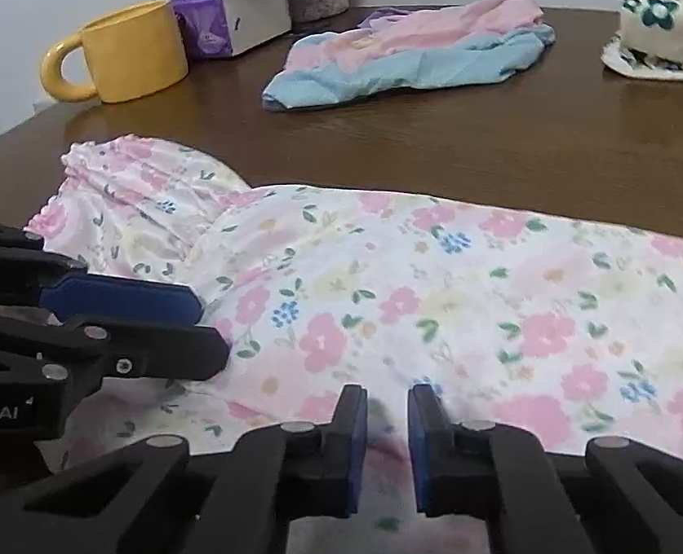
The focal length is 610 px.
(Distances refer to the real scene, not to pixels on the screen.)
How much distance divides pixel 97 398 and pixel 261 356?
0.191ft

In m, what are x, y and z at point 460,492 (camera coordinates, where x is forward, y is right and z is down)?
(0.093, 0.019, 0.035)

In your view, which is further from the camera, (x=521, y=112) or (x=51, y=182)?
(x=51, y=182)

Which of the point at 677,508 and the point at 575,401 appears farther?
the point at 575,401

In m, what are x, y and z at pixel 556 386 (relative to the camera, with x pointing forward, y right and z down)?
(0.165, 0.061, 0.032)

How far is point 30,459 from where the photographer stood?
0.190m

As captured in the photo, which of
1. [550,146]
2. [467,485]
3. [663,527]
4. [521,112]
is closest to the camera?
[663,527]

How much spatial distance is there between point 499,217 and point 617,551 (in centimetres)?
16.2

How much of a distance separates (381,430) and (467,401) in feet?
0.095

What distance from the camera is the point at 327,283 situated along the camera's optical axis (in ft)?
0.697

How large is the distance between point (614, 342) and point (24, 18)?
138.3 centimetres

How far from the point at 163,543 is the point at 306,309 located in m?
0.137

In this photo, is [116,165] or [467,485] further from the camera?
[116,165]

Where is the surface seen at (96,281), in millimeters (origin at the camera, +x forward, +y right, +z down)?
(202, -86, 2)

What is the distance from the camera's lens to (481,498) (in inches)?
3.63

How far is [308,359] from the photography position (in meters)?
0.194

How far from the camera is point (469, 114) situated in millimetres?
361

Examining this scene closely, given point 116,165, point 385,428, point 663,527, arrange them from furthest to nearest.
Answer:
point 116,165 > point 385,428 > point 663,527

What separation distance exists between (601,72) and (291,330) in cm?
32.8

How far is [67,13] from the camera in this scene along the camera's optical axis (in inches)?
41.09

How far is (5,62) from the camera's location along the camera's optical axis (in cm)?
128.2

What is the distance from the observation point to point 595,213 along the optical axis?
25.1 centimetres

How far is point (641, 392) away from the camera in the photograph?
15.5 cm
